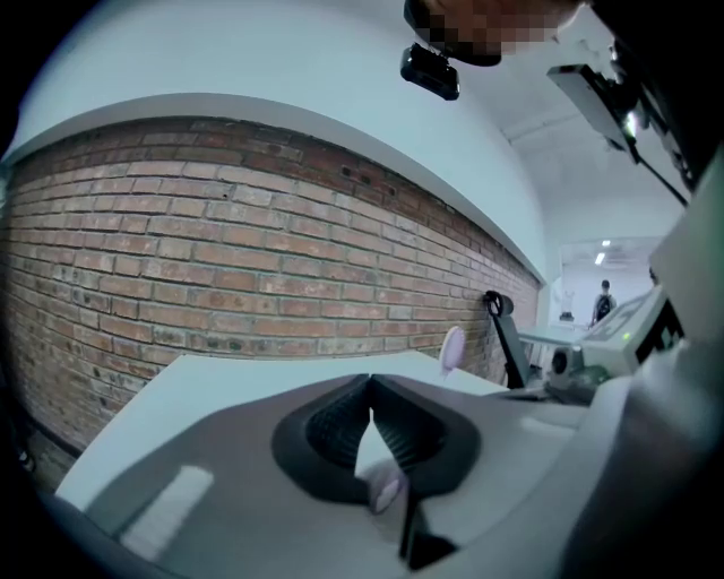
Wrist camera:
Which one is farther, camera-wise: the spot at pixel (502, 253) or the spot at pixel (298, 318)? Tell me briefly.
Farther: the spot at pixel (502, 253)

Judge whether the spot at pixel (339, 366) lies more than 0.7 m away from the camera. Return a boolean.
False

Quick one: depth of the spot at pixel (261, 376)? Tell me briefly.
0.338 m or so.

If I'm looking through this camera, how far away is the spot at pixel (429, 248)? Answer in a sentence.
I'd estimate 0.688 m.

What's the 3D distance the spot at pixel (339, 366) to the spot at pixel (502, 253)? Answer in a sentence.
That's roughly 1.393 m.

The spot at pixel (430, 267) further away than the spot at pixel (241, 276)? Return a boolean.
True

